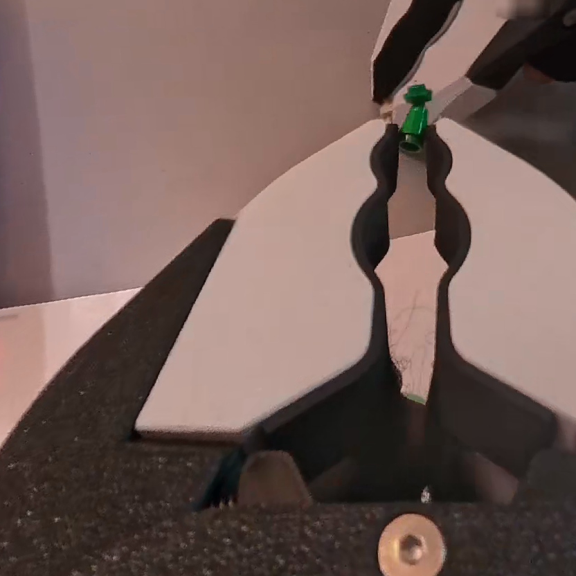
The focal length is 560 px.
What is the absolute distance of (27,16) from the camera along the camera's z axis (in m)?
0.30

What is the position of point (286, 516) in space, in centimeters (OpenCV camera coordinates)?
(0.1, 2.0, 5.9)

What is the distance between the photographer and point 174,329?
0.08m

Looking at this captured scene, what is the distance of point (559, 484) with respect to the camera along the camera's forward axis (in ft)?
0.19

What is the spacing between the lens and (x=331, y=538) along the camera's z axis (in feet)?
0.19

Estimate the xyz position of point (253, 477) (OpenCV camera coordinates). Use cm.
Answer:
(-0.2, 1.9, 6.7)

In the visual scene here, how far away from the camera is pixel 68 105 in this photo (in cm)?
26.7

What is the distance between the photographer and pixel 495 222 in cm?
8.8

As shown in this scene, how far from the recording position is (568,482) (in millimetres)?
59

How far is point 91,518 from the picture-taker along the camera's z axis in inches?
2.68

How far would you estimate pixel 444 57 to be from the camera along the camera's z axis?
16.5 centimetres
